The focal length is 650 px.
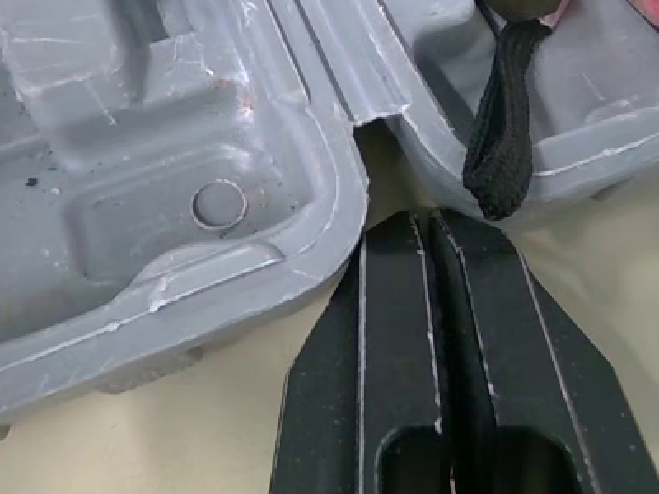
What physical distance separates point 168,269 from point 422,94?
1.59 inches

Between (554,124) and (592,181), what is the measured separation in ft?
0.082

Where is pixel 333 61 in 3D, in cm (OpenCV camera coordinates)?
(0.1, -2.6, 8.9)

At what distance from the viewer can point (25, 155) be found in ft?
0.323

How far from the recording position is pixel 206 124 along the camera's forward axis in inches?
4.09

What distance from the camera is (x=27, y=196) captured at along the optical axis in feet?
0.316

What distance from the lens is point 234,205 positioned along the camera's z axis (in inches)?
4.04

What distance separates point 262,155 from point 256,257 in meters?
0.033

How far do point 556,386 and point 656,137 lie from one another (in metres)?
0.045

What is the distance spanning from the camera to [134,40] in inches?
3.91

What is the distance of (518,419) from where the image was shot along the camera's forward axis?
0.195ft

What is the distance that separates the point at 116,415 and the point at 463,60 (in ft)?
0.251

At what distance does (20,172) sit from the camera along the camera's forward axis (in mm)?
98

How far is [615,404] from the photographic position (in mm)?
61

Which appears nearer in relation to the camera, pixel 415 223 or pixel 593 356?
pixel 593 356

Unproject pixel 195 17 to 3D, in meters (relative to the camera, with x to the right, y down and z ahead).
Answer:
(-0.022, -0.038, 0.104)

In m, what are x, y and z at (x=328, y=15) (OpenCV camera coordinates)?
(0.000, -0.034, 0.092)

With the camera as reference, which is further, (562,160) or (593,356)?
(562,160)

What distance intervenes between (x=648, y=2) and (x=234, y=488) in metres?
0.106

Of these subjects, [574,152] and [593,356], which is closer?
[593,356]

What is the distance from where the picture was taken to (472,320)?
7.1 centimetres
